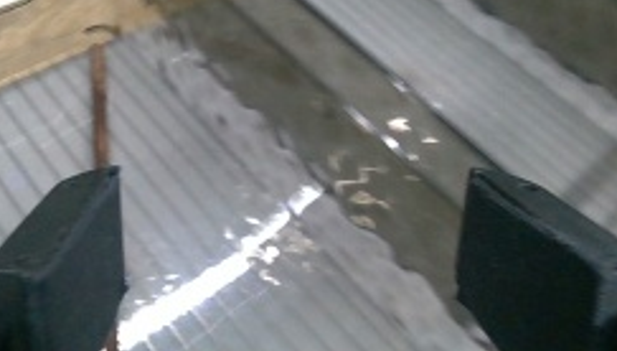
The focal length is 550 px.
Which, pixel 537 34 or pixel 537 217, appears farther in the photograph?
pixel 537 34

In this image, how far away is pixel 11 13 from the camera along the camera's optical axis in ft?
0.76

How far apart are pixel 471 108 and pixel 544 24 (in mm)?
65

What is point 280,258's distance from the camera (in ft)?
0.74

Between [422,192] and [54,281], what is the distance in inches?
4.97

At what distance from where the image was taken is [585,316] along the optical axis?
0.234 feet

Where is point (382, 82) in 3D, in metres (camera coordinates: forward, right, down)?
(0.194, 0.025, -0.032)

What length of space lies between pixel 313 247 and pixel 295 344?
0.04 metres

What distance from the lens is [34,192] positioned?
0.709 ft

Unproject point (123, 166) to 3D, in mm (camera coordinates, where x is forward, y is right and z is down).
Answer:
(232, -81, -4)

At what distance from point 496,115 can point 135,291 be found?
203 millimetres

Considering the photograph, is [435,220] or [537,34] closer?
[435,220]

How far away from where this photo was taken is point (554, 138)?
30.0 cm

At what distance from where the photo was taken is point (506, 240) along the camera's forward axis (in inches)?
3.43

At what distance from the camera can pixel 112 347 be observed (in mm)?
192

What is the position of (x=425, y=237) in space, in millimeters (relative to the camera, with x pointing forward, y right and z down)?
(183, 37, 20)

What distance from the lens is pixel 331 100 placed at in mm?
182

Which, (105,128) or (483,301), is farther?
(105,128)

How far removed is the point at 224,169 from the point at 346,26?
0.409ft

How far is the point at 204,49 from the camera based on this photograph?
0.22 meters

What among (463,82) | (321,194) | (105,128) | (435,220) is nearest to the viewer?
(435,220)

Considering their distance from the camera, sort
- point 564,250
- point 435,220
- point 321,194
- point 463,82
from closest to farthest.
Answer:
point 564,250 < point 435,220 < point 321,194 < point 463,82

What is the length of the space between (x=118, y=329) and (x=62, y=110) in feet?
0.35
